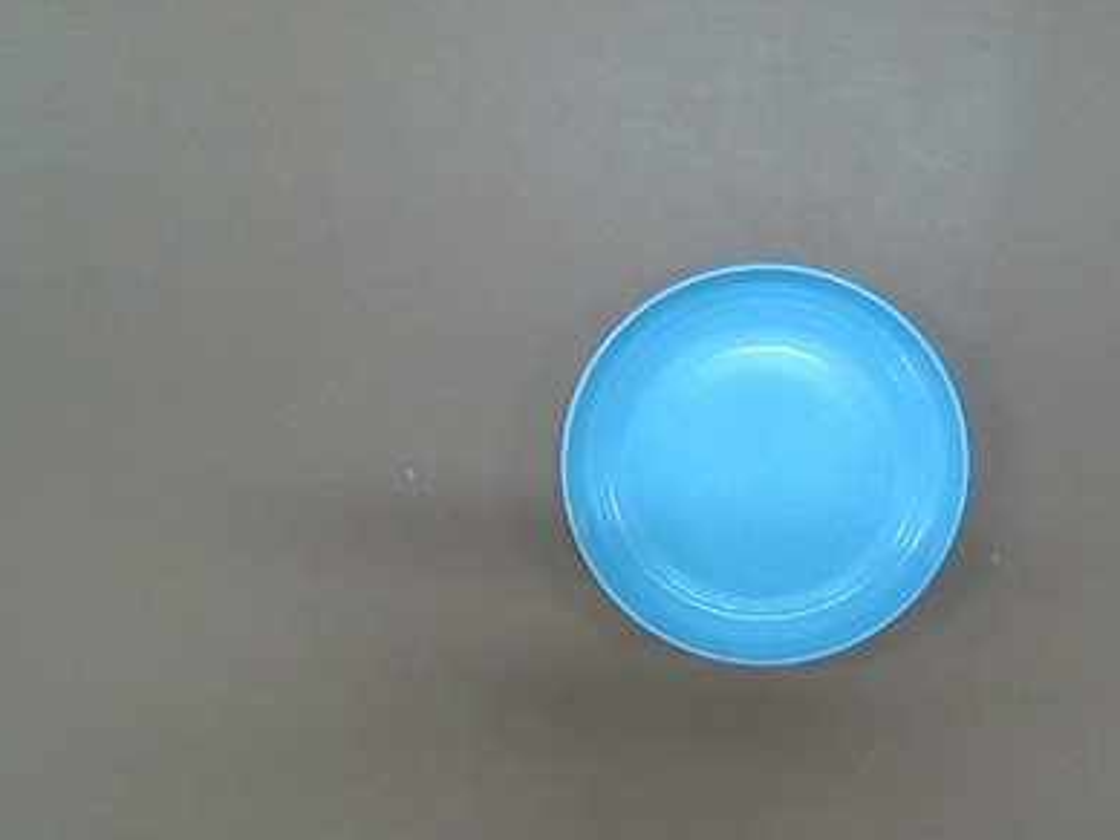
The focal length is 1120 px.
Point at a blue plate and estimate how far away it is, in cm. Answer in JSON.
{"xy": [766, 466], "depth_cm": 56.0}
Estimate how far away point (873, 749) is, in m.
0.594
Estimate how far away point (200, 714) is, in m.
0.606
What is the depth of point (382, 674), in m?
0.597
